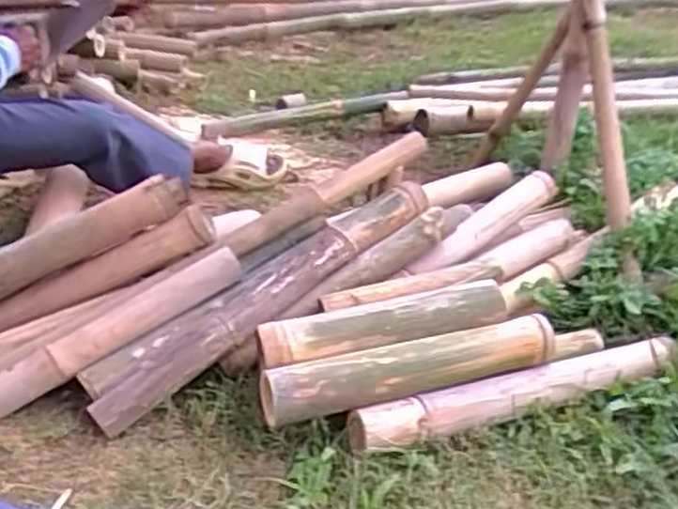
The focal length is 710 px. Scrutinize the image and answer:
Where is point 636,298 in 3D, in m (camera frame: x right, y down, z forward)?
(0.477, 0.070, 1.141)

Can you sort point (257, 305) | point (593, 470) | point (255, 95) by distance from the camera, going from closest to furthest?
1. point (593, 470)
2. point (257, 305)
3. point (255, 95)

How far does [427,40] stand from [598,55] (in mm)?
1496

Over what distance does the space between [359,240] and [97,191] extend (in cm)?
62.1

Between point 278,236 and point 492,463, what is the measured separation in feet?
1.591

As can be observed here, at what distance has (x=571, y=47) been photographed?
1458 mm

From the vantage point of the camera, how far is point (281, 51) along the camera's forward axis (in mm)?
2798

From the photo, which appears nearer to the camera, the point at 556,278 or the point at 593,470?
the point at 593,470

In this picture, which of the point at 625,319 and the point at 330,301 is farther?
the point at 625,319

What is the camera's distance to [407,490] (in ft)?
2.905

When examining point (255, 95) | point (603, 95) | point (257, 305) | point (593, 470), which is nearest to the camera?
point (593, 470)

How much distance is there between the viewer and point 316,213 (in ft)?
3.860

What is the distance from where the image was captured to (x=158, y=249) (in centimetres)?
114.2

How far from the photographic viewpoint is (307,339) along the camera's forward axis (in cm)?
96.4

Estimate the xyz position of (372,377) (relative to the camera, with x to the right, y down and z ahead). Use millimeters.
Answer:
(44, 163, 939)

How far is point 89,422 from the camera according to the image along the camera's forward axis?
0.988 metres

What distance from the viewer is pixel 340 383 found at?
0.921m

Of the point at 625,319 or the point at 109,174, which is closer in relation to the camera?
the point at 625,319

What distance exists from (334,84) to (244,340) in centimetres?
177.2

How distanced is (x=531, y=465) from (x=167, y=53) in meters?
1.944

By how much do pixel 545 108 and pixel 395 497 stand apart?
1.295 m

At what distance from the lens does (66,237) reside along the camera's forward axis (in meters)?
1.134

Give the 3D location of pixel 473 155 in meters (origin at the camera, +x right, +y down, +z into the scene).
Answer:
(0.391, -0.288, 2.066)
